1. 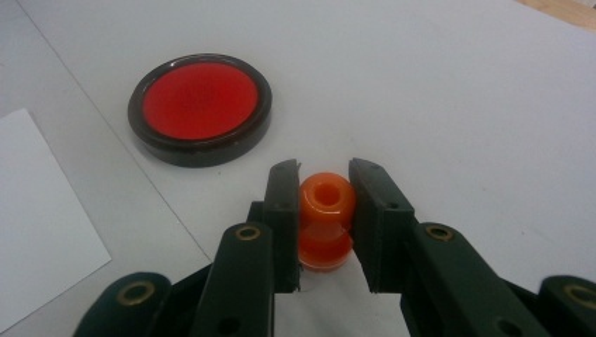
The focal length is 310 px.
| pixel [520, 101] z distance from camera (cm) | 17.5 |
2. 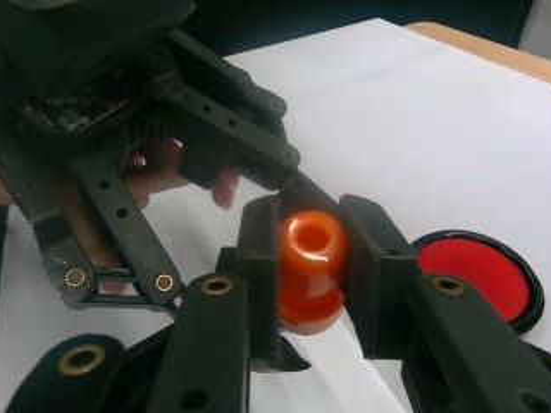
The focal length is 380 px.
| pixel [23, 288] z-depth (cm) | 23.0 |
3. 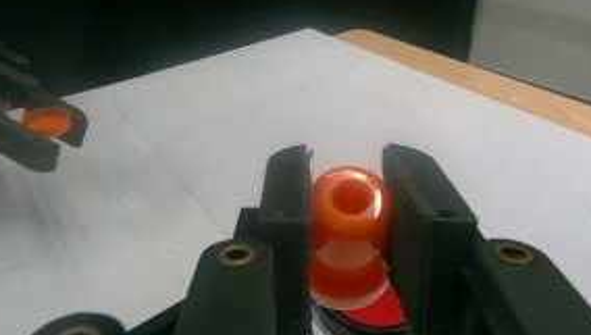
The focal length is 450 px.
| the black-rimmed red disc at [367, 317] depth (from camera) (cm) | 23.1 |
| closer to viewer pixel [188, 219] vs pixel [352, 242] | pixel [352, 242] |
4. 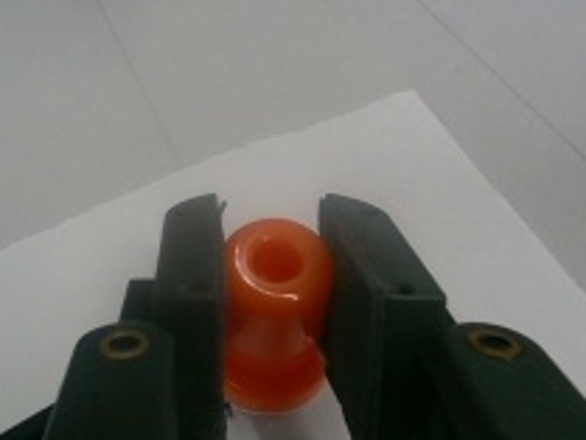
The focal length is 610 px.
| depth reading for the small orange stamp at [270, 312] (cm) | 8.7 |
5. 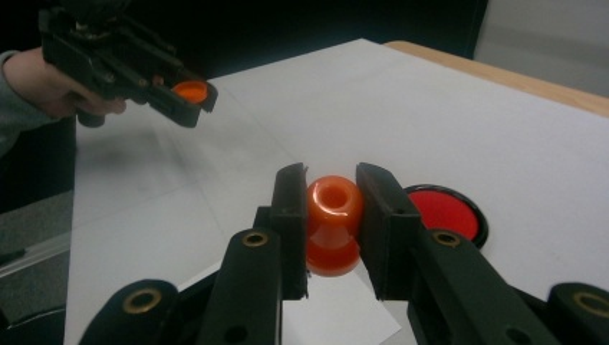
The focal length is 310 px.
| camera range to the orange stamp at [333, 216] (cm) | 8.2 |
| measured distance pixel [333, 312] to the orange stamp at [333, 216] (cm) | 12.6 |
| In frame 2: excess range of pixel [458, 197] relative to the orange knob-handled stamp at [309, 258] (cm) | 16.7 |
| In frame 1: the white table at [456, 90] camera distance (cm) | 17.8 |
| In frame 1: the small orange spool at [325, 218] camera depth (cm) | 8.8 |
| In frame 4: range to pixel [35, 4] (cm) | 18.2 |
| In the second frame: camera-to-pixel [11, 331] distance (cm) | 20.8 |
